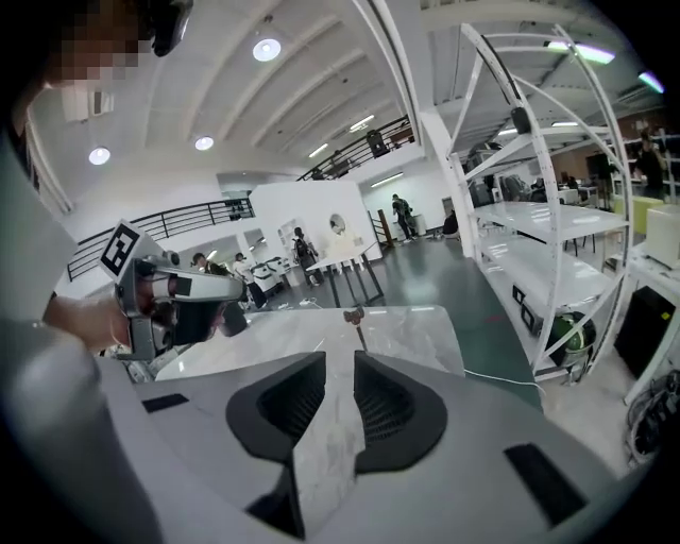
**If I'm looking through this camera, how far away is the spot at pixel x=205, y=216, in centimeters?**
Looks like 395.3 centimeters.

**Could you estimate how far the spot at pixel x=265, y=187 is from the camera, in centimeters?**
Approximately 448.9 centimeters.

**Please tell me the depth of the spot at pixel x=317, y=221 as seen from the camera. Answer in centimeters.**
The spot at pixel x=317, y=221 sits about 410.1 centimeters away.

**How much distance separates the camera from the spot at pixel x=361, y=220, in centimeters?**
Maybe 362.8 centimeters.

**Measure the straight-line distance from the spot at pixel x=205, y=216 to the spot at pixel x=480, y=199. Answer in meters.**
The distance is about 9.252 meters.

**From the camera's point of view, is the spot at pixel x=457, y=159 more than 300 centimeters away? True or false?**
False.

